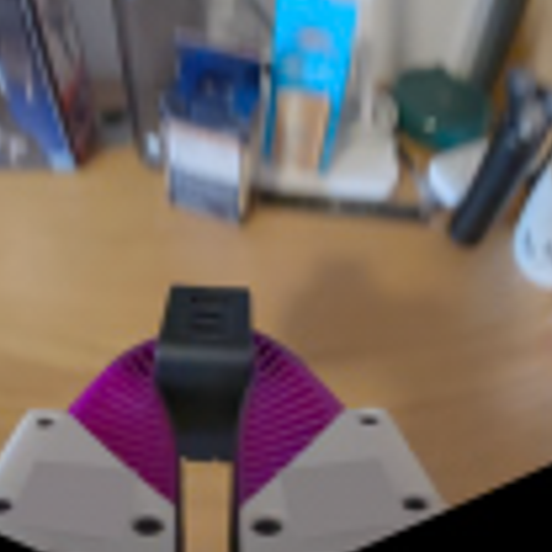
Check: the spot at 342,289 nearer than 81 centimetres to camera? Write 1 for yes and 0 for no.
1
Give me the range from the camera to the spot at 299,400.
12.1 centimetres.
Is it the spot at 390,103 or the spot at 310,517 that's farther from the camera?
The spot at 390,103.
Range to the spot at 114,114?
44.1 centimetres.
